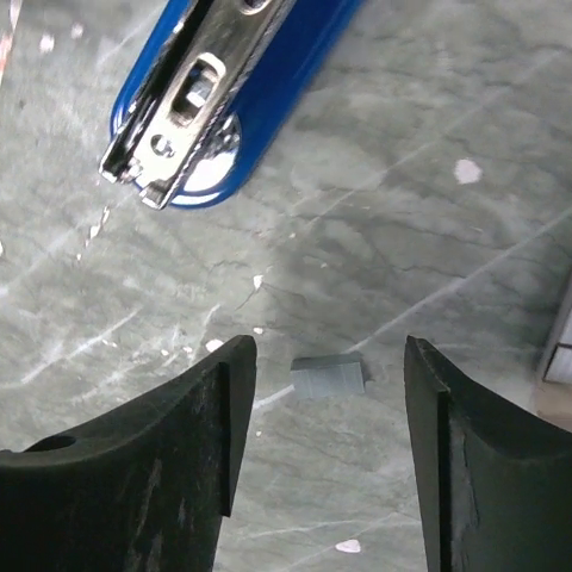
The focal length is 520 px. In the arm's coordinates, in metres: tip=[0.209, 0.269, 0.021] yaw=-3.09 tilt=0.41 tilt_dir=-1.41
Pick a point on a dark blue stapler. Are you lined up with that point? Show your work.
Dark blue stapler: pixel (232, 54)
Going straight down, the gripper lands at: (333, 321)
Gap right in the picture ≈ -0.016 m
Gap up in the picture ≈ 0.079 m
Picture right, in the arm's axes = (cos(yaw), sin(yaw)) = (cos(-3.09), sin(-3.09)) = (-0.999, -0.052)
Picture up, in the arm's axes = (-sin(yaw), cos(yaw)) = (0.052, -0.999)
Move = gap right * picture right + gap up * picture up = -0.016 * (-0.999, -0.052) + 0.079 * (0.052, -0.999) = (0.020, -0.078) m
Goal = tip + move = (0.209, 0.269) + (0.020, -0.078) = (0.229, 0.191) m
Distance to move = sqrt(0.020^2 + (-0.078)^2) = 0.081 m
Lined up (within 0.02 m)? 0.081 >= 0.02, so no
